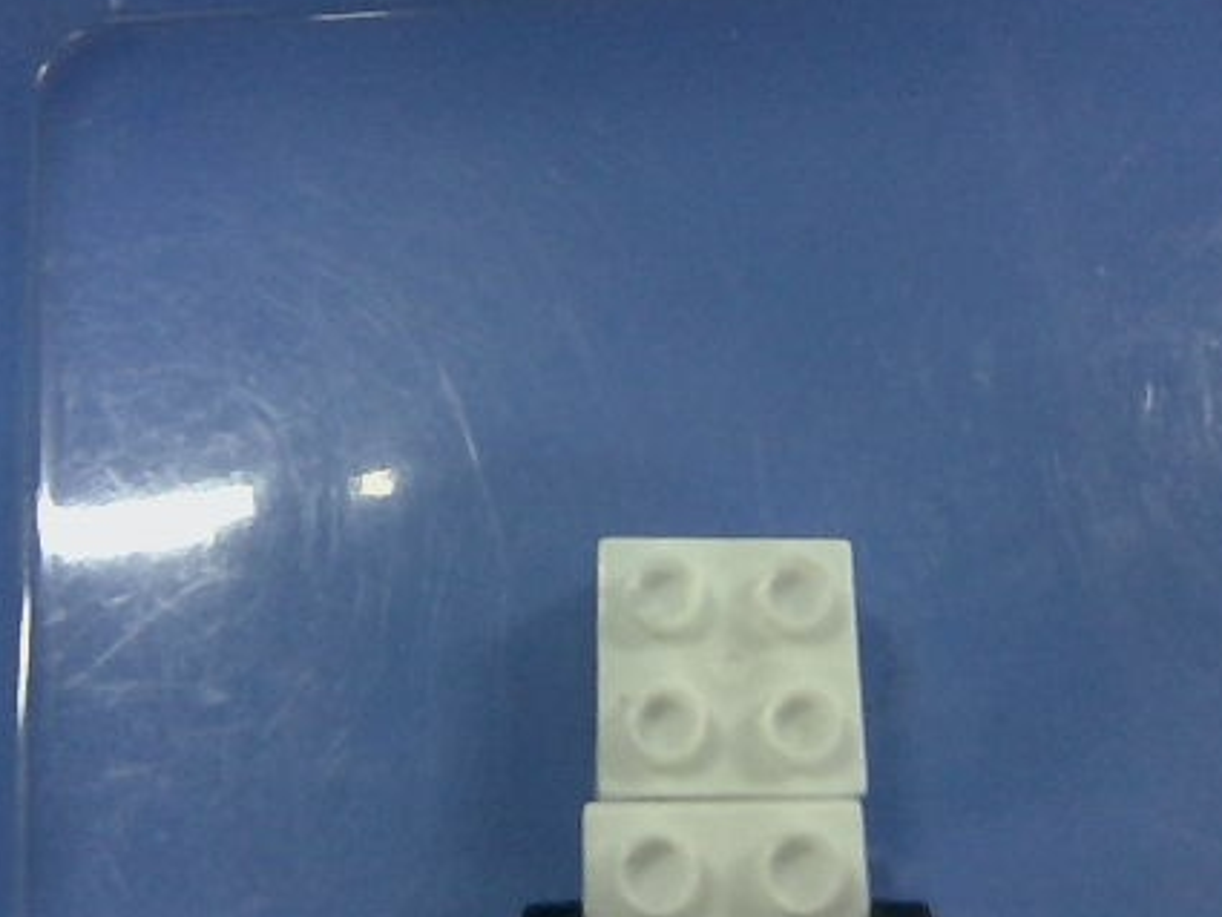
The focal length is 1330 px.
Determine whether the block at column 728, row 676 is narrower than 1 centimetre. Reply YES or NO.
NO.
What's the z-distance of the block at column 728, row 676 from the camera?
Approx. 15.9 centimetres.
